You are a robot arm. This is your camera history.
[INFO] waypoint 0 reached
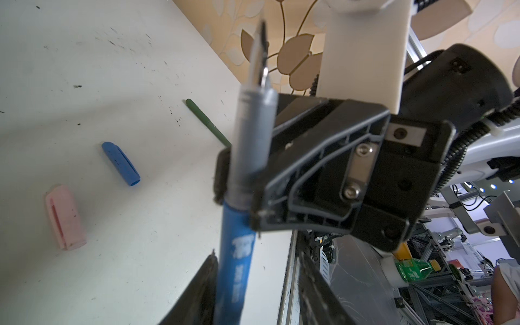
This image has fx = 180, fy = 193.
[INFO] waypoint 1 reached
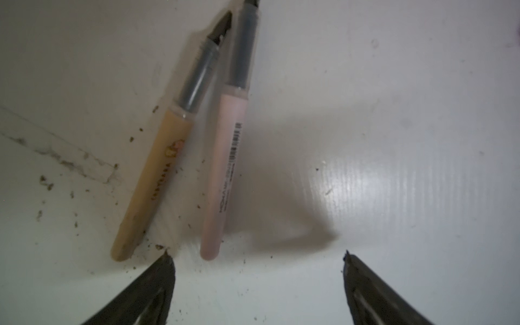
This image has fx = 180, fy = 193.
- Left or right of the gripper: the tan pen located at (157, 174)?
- left
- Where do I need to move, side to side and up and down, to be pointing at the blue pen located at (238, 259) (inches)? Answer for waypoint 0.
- 0.3 inches to the left, 1.4 inches up
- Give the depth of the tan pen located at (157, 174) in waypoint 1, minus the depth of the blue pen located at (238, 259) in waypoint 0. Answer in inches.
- 0.9 inches
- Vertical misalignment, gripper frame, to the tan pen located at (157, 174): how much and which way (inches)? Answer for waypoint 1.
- 1.8 inches up
